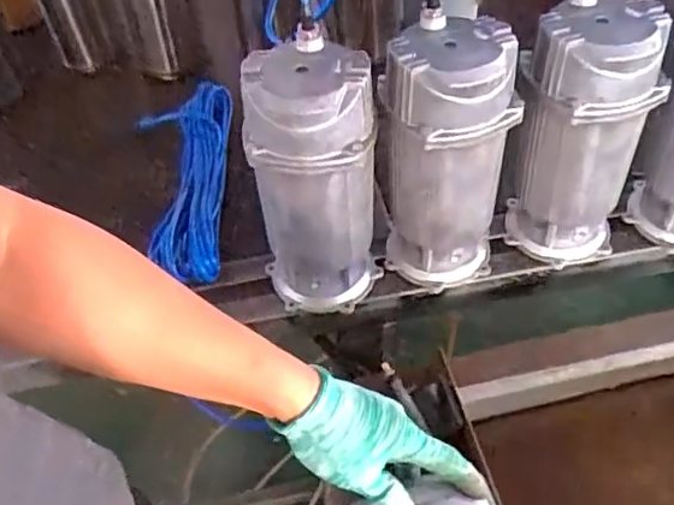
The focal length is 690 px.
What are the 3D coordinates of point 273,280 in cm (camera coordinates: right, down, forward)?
(-7.9, 3.5, 86.1)

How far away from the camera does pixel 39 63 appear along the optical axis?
1216 mm

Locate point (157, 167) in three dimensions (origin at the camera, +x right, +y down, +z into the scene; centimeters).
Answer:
(-34.1, -16.1, 130.3)

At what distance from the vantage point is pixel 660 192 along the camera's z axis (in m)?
0.839

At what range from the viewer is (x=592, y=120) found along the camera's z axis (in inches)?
27.11

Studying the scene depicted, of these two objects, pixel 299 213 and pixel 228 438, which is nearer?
pixel 299 213

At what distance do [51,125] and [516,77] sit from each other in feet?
3.016

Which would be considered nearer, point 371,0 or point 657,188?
point 657,188

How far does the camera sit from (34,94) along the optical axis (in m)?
1.241

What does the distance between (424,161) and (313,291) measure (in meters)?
0.227

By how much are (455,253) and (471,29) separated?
26.0cm

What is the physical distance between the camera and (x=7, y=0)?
3.640 ft

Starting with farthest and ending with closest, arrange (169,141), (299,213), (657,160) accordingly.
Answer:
(169,141)
(657,160)
(299,213)

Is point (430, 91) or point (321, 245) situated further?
point (321, 245)

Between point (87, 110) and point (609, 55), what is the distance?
0.953m

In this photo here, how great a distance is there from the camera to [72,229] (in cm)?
46.8

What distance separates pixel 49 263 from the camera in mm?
452

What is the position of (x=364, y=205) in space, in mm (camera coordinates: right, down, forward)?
(29, -51, 731)

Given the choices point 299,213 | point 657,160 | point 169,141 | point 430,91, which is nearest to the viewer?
point 430,91

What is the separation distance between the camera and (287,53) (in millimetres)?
666

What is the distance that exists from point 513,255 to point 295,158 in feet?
1.171

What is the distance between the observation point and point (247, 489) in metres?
1.311

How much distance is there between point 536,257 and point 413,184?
220 mm
